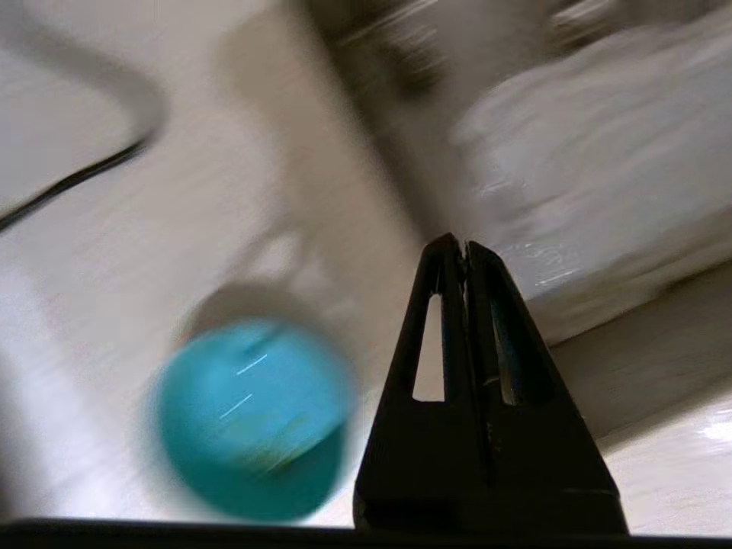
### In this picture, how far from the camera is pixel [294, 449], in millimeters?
about 313 mm

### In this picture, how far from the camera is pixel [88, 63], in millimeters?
about 323 mm

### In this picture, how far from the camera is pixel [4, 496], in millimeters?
about 336 mm

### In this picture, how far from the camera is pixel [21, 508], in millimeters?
about 335 mm

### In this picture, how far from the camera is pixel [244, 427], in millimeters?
about 312 mm

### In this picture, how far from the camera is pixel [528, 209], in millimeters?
about 499 mm

